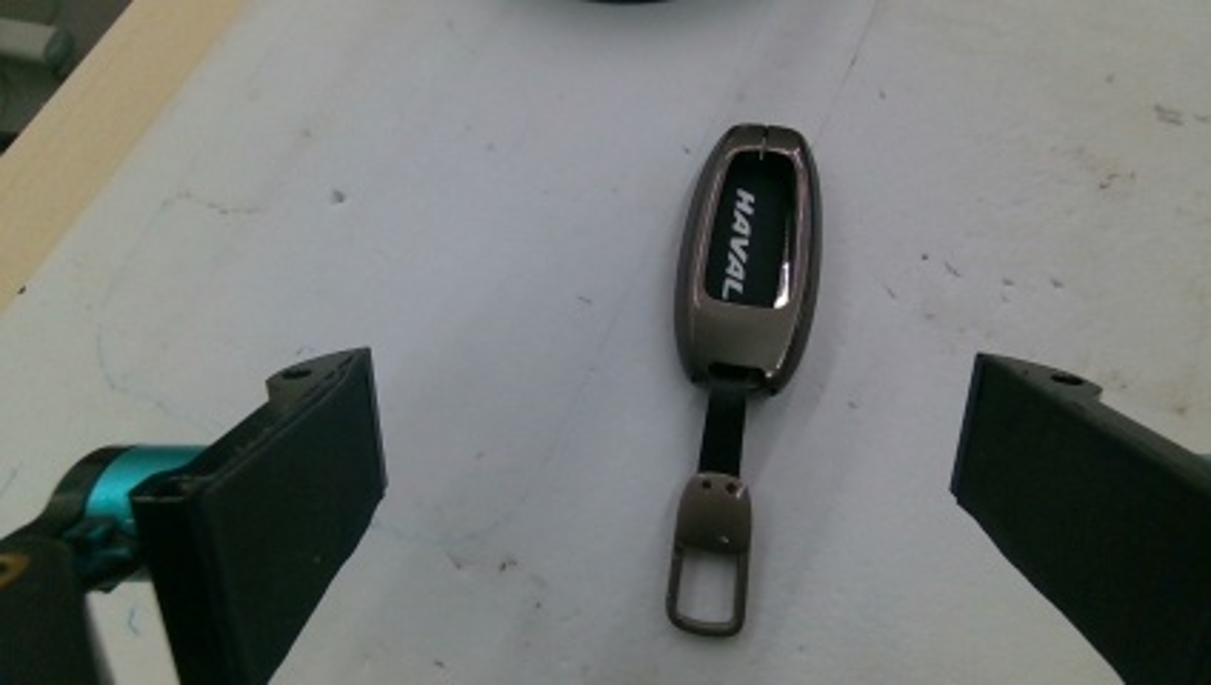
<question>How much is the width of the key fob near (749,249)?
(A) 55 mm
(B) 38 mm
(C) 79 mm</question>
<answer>B</answer>
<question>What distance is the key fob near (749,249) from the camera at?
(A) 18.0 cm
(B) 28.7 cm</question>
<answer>A</answer>
